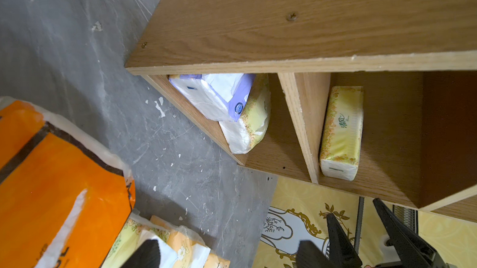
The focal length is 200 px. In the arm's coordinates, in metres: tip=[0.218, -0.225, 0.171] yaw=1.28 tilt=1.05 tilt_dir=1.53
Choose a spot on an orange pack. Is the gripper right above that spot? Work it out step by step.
Orange pack: at (34, 190)
Going straight down, the gripper lands at: (112, 197)
Gap right in the image ~ -0.038 m
Gap up in the image ~ 0.024 m
Image right, in the arm's axes = (cos(yaw), sin(yaw)) = (cos(1.28), sin(1.28)) = (0.287, 0.958)
Image up, in the arm's axes = (-sin(yaw), cos(yaw)) = (-0.958, 0.287)
Move = gap right * image right + gap up * image up = -0.038 * (0.287, 0.958) + 0.024 * (-0.958, 0.287) = (-0.034, -0.030) m
New position = tip + move = (0.218, -0.225) + (-0.034, -0.030) = (0.184, -0.255) m
Length of the move = sqrt((-0.034)**2 + (-0.030)**2) = 0.045 m
Lined up (within 0.02 m)? 0.045 >= 0.02, so no
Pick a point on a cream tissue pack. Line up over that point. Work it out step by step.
Cream tissue pack: at (343, 125)
Going straight down, the gripper lands at: (112, 197)
Gap right in the image ~ 0.285 m
Gap up in the image ~ 0.011 m
Image right, in the arm's axes = (cos(yaw), sin(yaw)) = (cos(1.28), sin(1.28)) = (0.287, 0.958)
Image up, in the arm's axes = (-sin(yaw), cos(yaw)) = (-0.958, 0.287)
Move = gap right * image right + gap up * image up = 0.285 * (0.287, 0.958) + 0.011 * (-0.958, 0.287) = (0.071, 0.276) m
New position = tip + move = (0.218, -0.225) + (0.071, 0.276) = (0.289, 0.051) m
Length of the move = sqrt(0.071**2 + 0.276**2) = 0.285 m
Lined up to begin with (within 0.02 m)? 0.285 >= 0.02, so no
